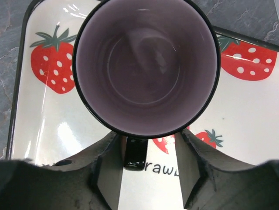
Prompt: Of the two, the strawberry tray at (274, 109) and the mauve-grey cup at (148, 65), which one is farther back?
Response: The strawberry tray is more distant.

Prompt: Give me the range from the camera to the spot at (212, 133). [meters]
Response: I'd estimate 0.21 m.

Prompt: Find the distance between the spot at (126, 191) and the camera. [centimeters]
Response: Around 22 cm.

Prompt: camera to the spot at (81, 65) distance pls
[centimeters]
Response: Somewhere near 9 cm.

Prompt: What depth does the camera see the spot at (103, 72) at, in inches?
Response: Roughly 5 in from the viewpoint.

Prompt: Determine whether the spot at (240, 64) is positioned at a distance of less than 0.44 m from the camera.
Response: Yes

